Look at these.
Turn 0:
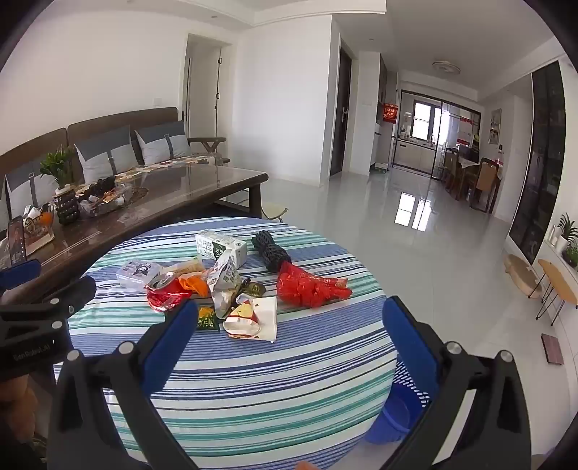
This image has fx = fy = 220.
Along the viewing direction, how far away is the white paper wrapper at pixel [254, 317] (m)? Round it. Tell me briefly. Around 0.3 m.
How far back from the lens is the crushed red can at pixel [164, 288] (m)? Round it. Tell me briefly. Approximately 0.3 m.
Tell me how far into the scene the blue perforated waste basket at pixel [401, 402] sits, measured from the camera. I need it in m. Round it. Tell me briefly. I'd say 0.2 m.
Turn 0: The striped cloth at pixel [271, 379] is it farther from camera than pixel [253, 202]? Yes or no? No
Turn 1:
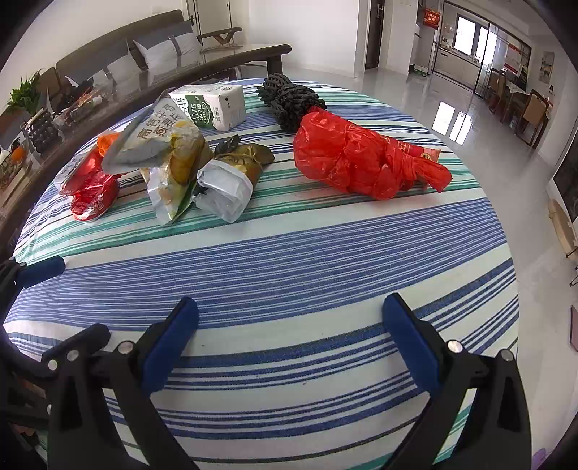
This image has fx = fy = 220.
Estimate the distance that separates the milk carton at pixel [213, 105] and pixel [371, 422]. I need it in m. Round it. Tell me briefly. Roughly 0.3 m.
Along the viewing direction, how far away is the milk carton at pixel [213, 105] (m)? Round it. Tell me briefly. I'd estimate 0.2 m.
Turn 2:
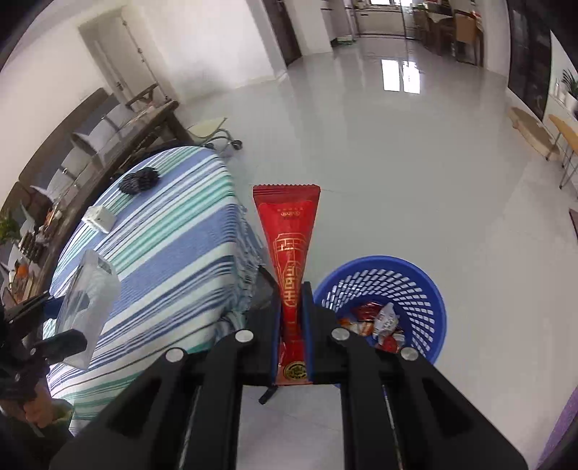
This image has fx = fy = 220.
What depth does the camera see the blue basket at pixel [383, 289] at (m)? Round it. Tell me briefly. I'd estimate 0.5 m.
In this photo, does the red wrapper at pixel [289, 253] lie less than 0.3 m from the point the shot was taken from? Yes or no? Yes
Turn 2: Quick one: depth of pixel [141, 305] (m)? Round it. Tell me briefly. It's 0.2 m away.
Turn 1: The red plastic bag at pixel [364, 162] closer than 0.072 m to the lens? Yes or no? No
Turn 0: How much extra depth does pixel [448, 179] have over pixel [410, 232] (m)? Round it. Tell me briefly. It's 1.7 m farther away.
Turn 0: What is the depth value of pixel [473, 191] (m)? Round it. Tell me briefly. About 2.7 m from the camera.
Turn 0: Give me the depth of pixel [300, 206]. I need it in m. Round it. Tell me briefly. I'd say 2.1 m.
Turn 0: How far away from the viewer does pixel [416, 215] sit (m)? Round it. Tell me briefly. I'd estimate 2.2 m.
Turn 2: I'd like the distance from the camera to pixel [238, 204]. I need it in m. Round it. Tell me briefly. Pixel [238, 204] sits about 0.3 m away.
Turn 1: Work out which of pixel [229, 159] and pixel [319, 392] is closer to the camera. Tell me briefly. Pixel [319, 392] is nearer the lens.
